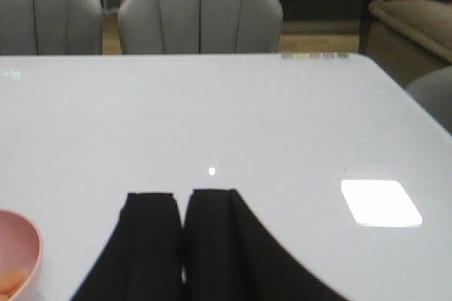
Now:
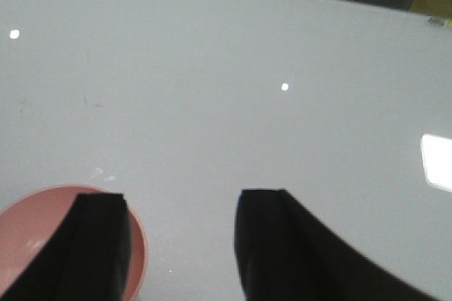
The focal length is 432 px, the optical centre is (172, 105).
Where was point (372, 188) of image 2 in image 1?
[255, 170]
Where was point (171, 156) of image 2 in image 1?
[82, 181]
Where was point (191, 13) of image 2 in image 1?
[88, 82]
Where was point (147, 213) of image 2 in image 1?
[63, 225]
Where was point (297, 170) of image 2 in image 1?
[193, 170]
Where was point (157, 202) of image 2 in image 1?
[72, 216]
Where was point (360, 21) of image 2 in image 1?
[229, 67]
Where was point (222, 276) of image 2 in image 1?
hidden
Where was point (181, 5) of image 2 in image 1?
[79, 78]
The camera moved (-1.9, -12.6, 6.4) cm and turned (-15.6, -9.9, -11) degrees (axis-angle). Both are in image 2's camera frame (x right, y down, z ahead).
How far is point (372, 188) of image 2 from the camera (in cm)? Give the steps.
Match in image 1: (255, 170)
Lens distortion: small
With the camera's turn undone = (255, 170) rotated by (15.6, 9.9, 11) degrees = (331, 75)
Parallax in y = 75 − 188 = -113 px
Pixels from centre = 75 − 105 = -30 px
Depth = (focal length × move down − pixels from centre × move ahead) ÷ parallax = (432 × (-12.6) − (-30) × 6.4) ÷ (-113) = (-5443.2 − (-192)) ÷ (-113) = -5251.2 ÷ (-113) = 46.5 cm
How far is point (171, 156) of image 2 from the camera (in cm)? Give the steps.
Match in image 1: (82, 181)
Lens distortion: small
With the camera's turn undone = (82, 181) rotated by (15.6, 9.9, 11) degrees = (157, 52)
Parallax in y = 52 − 156 = -104 px
Pixels from centre = 52 − 105 = -53 px
Depth = (focal length × move down − pixels from centre × move ahead) ÷ parallax = (432 × (-12.6) − (-53) × 6.4) ÷ (-104) = (-5443.2 − (-339.2)) ÷ (-104) = -5104 ÷ (-104) = 49.1 cm
